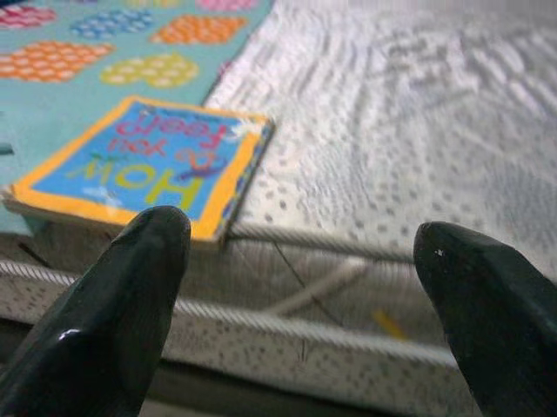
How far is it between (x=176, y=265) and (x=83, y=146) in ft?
0.944

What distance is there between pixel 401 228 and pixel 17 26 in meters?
0.717

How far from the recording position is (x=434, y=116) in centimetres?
38.5

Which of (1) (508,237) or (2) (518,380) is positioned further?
(1) (508,237)

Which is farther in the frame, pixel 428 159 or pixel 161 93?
pixel 161 93

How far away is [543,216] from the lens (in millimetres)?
272

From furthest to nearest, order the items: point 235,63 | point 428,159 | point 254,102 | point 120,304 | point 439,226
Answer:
point 235,63, point 254,102, point 428,159, point 439,226, point 120,304

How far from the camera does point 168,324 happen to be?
0.089 meters

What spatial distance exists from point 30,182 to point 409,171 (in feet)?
1.030

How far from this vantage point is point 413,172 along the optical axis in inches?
12.38

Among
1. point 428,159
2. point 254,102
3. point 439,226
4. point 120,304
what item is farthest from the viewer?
point 254,102

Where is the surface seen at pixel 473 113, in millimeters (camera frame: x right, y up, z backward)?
(214, 107, -389)

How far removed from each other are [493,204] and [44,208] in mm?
345

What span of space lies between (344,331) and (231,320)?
0.292ft

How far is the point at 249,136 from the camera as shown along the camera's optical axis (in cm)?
34.8

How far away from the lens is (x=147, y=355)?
0.073m

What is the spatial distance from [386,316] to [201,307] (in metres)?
0.146

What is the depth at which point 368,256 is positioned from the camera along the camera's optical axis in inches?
9.86

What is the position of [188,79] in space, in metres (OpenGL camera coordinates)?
(-0.120, 0.169, -0.455)

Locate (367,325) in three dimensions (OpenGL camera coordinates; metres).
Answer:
(0.064, -0.086, -0.261)

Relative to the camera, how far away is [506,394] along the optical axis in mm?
64

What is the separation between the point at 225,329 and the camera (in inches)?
12.01

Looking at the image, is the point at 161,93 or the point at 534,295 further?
the point at 161,93
